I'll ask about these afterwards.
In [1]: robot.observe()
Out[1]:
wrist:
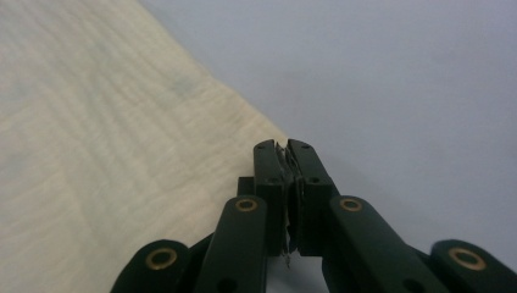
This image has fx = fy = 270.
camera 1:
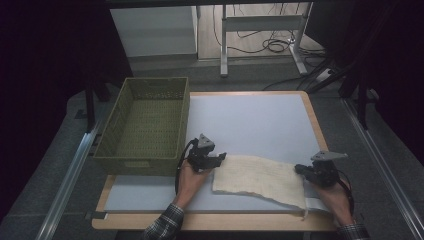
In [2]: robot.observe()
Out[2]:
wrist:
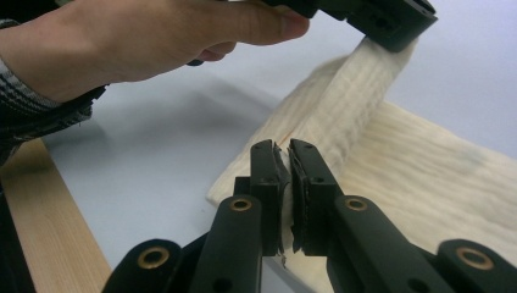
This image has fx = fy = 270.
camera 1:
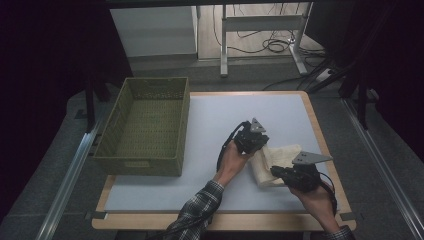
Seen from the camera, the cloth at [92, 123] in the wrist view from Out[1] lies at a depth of 0.126 m.
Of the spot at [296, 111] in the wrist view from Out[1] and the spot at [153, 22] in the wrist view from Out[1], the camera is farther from the spot at [153, 22] in the wrist view from Out[1].
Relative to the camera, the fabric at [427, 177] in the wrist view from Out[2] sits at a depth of 0.173 m.
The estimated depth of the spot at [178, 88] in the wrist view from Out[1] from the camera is 0.143 m.
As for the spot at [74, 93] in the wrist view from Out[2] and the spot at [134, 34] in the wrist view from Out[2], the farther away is the spot at [74, 93] in the wrist view from Out[2].
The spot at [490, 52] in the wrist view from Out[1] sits 0.144 m from the camera.
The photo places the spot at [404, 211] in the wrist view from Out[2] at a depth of 0.163 m.
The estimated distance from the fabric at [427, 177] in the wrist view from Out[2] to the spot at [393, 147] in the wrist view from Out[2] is 0.028 m.
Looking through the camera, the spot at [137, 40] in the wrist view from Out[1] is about 0.168 m away.
